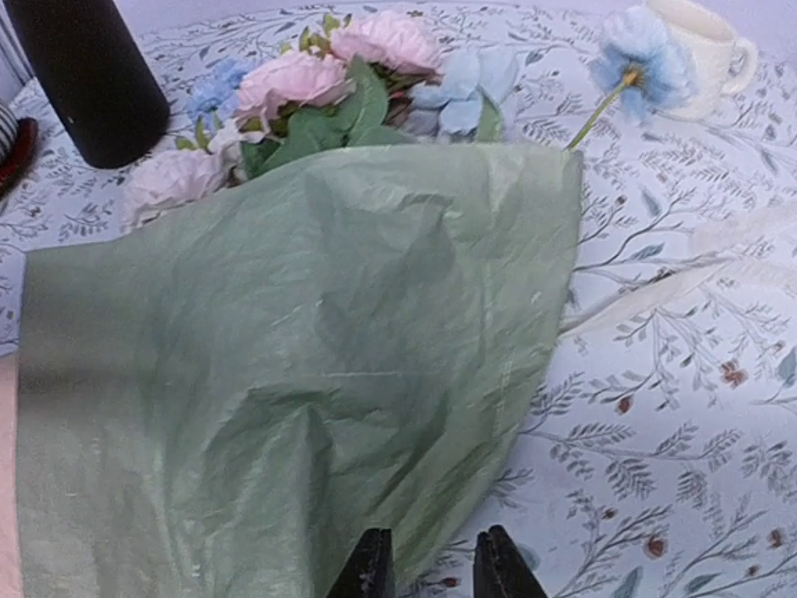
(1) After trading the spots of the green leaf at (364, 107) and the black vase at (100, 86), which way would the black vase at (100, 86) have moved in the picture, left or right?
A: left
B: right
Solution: B: right
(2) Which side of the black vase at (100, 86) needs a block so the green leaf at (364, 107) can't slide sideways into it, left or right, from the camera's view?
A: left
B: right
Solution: B: right
